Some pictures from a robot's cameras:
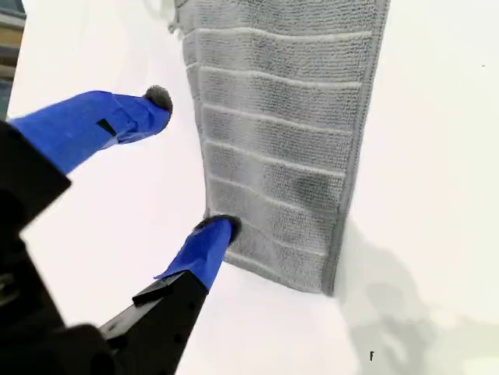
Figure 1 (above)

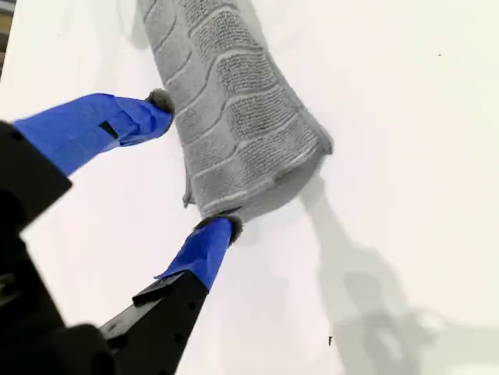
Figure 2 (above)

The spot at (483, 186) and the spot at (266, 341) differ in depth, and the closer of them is the spot at (483, 186).
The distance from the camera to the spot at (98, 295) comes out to 299 millimeters.
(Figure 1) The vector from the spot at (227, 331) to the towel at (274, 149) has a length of 130 millimeters.
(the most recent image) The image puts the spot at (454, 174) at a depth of 160 millimeters.
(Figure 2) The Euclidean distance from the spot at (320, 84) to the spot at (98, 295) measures 248 millimeters.
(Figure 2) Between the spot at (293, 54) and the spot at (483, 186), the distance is 112 millimeters.
